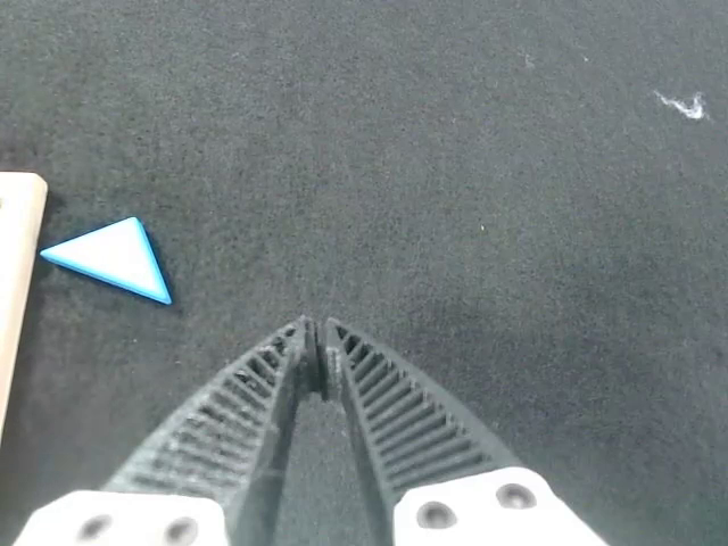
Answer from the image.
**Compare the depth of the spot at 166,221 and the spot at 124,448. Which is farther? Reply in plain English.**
Between the spot at 124,448 and the spot at 166,221, the one that lies farther from the camera is the spot at 166,221.

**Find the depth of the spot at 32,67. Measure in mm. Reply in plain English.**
The distance between the lens and the spot at 32,67 is 213 millimetres.

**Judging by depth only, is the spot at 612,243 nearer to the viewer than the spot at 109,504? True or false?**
false

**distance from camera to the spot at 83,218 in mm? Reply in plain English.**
The scene depth at the spot at 83,218 is 192 millimetres.

